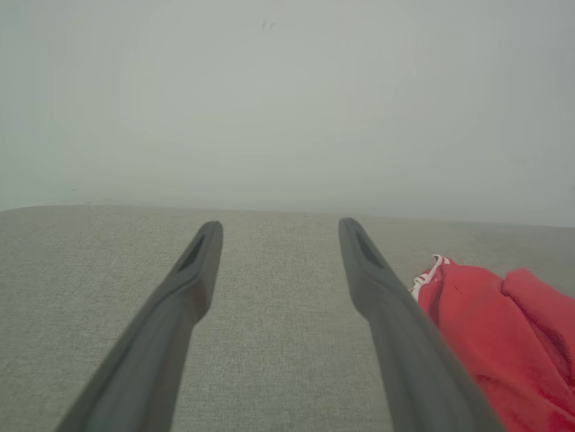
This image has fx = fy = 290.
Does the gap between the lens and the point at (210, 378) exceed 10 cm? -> yes
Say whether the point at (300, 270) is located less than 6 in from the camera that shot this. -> no
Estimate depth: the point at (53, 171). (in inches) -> roughly 22.2 in
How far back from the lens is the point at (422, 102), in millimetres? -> roughly 527 mm
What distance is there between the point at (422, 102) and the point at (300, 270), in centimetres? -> roughly 41.6 cm
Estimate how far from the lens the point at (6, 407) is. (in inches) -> roughly 7.2 in
